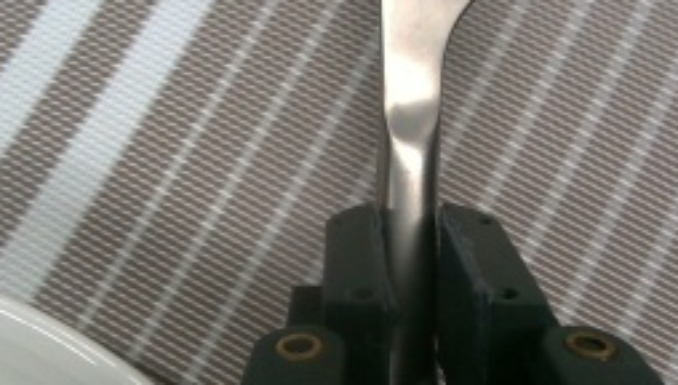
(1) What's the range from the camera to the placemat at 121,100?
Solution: about 13.1 centimeters
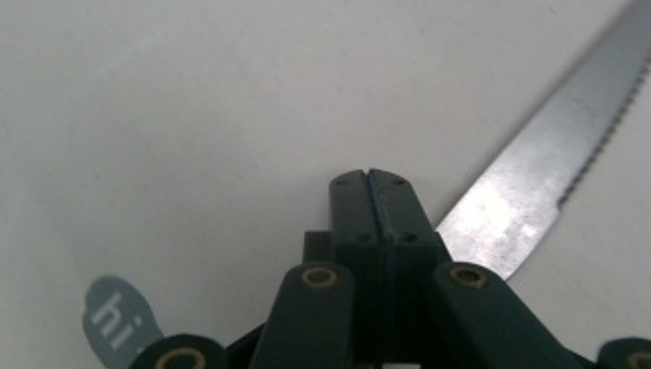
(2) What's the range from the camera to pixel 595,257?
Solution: about 10.4 centimeters
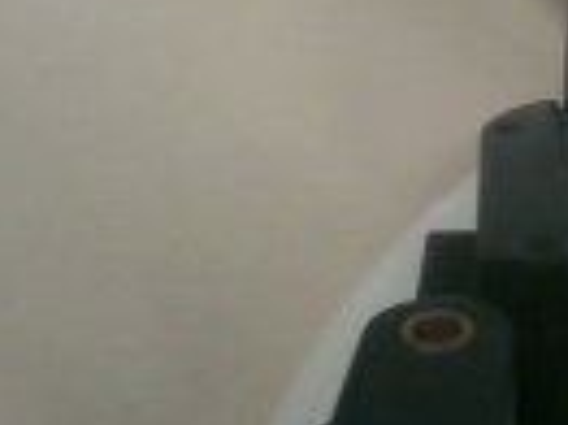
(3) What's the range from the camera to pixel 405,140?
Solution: about 20.4 centimeters
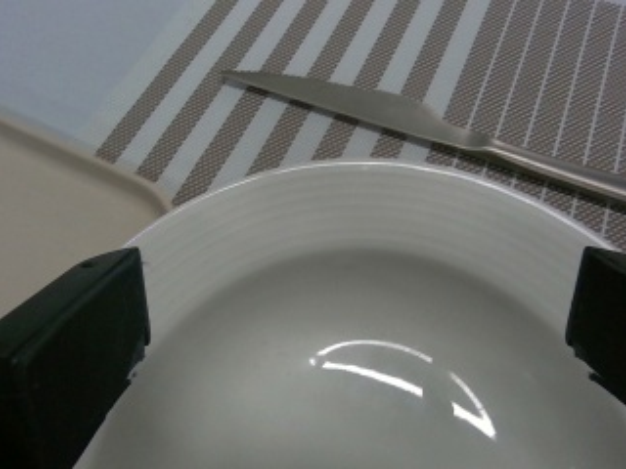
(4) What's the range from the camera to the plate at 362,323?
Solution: about 14.5 centimeters
